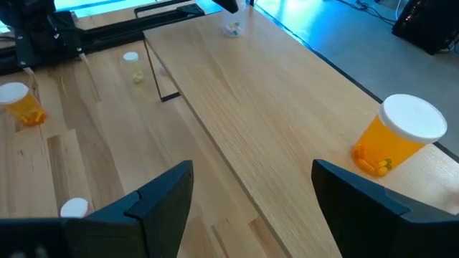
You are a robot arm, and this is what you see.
Query: Looking at this frame, should the TCP go left to align with the white cap at (414, 120)? Write 1 for yes and 0 for no.
Result: 0
Query: Robot, how far are your fingertips from the yellowish bottle at (18, 99)? No need to be exact. Don't use digits.
Result: Four hundred forty-one millimetres
Query: Ignoring left-right and up-down, how far ahead of the fingers along the tool axis is the white cap at (414, 120)? No need to be exact. Don't use digits.
Result: Sixty-six millimetres
